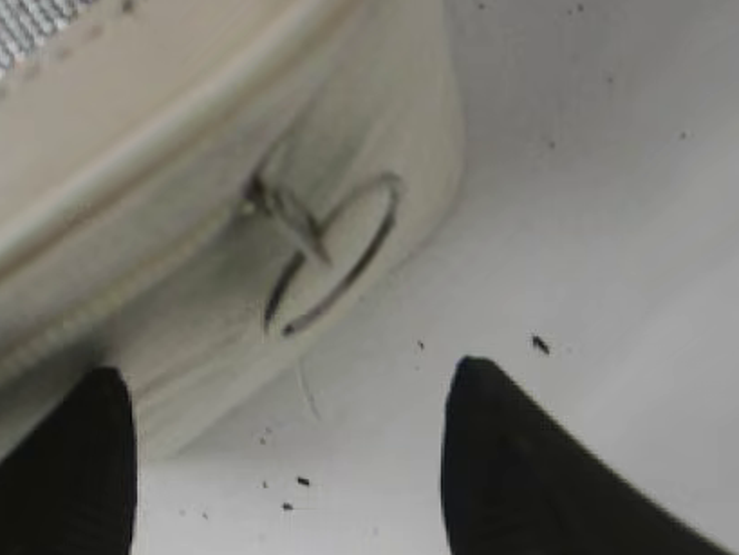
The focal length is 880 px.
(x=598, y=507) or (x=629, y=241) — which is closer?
(x=598, y=507)

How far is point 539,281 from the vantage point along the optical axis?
0.638 feet

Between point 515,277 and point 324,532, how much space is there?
0.07m

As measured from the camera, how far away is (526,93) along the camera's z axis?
7.82 inches

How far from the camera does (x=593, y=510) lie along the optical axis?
0.09 m

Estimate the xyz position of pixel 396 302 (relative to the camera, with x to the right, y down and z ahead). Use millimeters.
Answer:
(6, 6, 198)

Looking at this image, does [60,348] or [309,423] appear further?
[309,423]

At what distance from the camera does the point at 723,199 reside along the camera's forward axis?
0.625ft

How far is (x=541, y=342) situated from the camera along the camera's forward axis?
191 millimetres

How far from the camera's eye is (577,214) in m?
0.19

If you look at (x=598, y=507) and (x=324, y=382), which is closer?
(x=598, y=507)

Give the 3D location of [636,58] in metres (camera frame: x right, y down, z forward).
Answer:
(0.057, -0.047, 0.196)

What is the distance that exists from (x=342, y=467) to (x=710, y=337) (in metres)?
0.08

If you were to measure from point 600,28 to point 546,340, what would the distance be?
6.9 centimetres

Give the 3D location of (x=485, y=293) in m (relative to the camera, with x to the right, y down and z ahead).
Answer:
(0.025, 0.003, 0.196)

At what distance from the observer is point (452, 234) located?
0.20 meters

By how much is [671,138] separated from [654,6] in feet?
0.10

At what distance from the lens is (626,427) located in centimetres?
18.9

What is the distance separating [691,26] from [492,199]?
0.181 ft

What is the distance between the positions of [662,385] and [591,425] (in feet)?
0.05

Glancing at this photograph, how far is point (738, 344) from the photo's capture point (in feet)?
0.61
